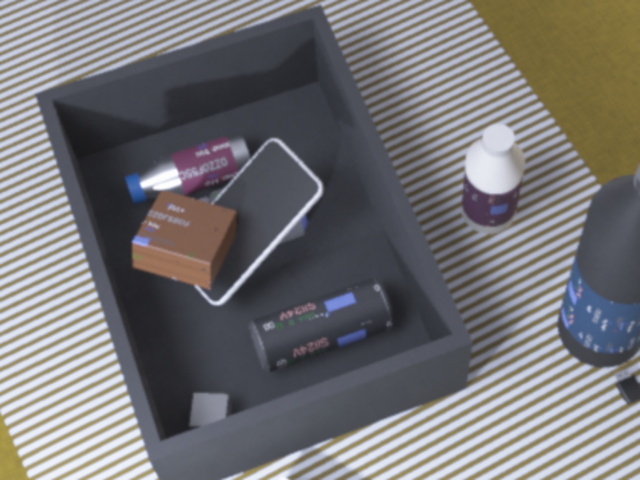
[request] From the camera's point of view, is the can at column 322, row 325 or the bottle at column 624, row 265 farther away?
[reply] the can
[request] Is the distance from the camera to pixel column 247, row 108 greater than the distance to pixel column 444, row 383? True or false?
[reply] true
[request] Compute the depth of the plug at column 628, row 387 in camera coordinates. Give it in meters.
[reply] approximately 1.27 m
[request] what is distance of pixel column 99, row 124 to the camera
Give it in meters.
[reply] approximately 1.38 m
